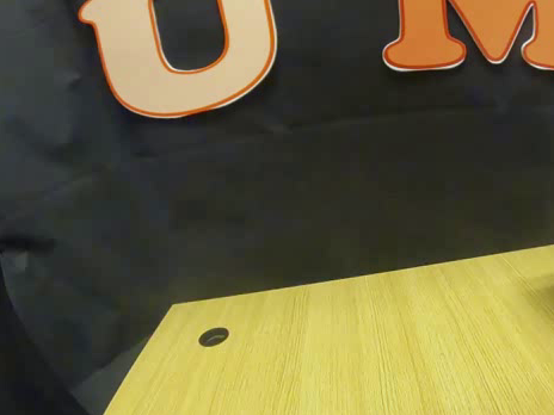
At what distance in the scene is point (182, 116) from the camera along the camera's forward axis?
1.803 ft

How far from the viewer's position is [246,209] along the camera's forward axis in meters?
0.605

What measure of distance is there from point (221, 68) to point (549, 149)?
0.515 m

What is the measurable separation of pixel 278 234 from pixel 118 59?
41.5 cm

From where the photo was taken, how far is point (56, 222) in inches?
22.52

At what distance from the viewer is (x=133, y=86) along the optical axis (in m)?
0.531

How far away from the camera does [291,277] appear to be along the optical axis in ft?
2.082

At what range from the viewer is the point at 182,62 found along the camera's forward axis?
0.514 meters

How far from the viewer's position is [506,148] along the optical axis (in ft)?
1.666

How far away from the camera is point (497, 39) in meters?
0.447

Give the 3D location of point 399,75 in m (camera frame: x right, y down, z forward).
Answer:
(0.163, -0.221, 0.502)

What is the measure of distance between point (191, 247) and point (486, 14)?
2.044 ft

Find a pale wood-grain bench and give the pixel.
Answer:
(359,373)

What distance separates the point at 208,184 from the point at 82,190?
8.68 inches

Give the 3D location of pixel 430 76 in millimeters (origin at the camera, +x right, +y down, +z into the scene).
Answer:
(208, -224, 496)
